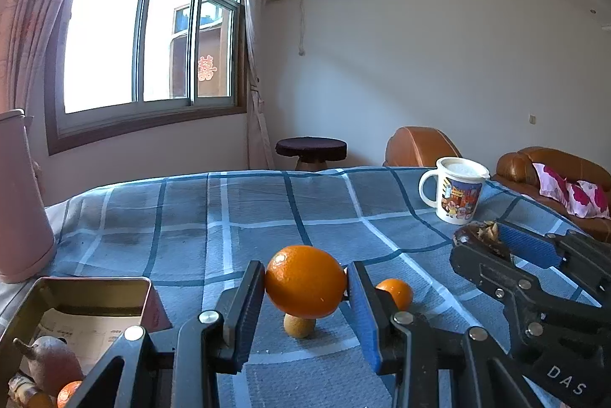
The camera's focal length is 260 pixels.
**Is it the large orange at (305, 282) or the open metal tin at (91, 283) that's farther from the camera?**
the open metal tin

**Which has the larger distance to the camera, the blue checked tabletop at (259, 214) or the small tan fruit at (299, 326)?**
the blue checked tabletop

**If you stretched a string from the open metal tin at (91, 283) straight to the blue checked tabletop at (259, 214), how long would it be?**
249 mm

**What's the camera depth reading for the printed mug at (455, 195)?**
372 mm

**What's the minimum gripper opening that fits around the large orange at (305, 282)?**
37 mm

